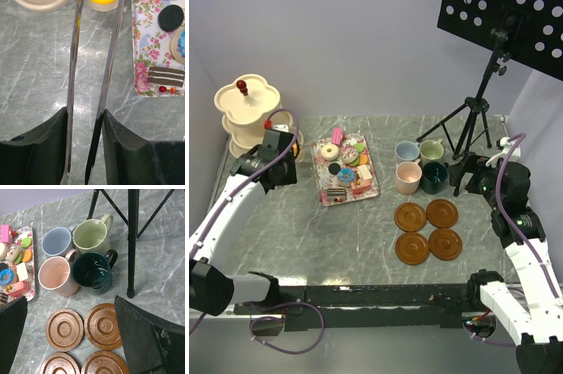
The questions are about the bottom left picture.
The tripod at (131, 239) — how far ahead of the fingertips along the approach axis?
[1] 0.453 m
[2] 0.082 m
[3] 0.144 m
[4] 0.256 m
3
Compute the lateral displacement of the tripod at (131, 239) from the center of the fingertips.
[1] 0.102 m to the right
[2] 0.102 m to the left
1
